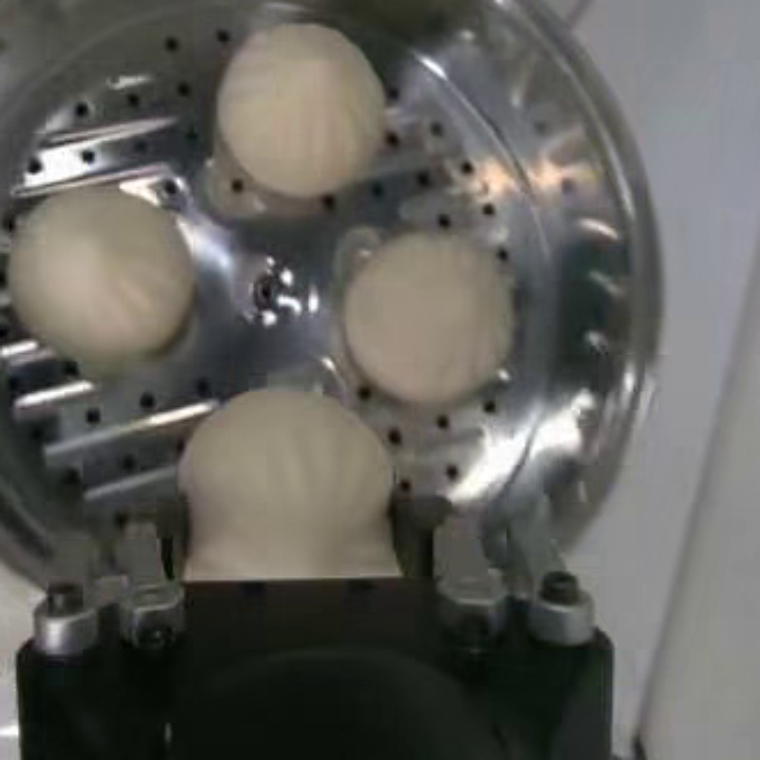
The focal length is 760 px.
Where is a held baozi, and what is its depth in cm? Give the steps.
Position in the image: (289, 484)
Edge pixels: (186, 490), (393, 478)
Span in the image = sqrt((393 - 186)**2 + (490 - 478)**2) = 207 px
Physical span ~ 6.4 cm
Depth = focal length * physical span / span in the image = 760 * 6.4 / 207 = 23.5 cm
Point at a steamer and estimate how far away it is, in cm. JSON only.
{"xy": [579, 190], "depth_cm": 33.1}
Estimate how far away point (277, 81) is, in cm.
31.2
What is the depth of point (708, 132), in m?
0.570
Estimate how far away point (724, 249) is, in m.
0.556
